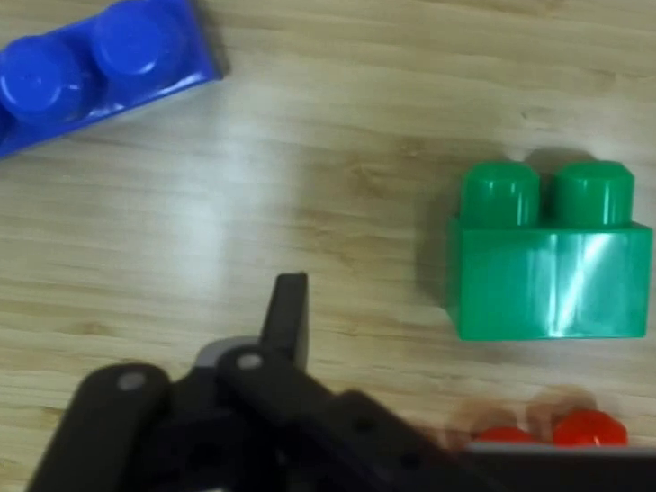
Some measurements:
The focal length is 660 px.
Looking through the camera, the surface at <113, 444> is about 95mm away.
Depth-wise, of the surface at <38, 356> and the green block seen at <554, 277>, the nearer is the green block seen at <554, 277>.
The distance from the camera to the surface at <162, 141> is 250mm.
The surface at <67, 344> appears at a camera distance of 271mm.
From the viewpoint of this photo, the surface at <630, 342> is 270mm away.
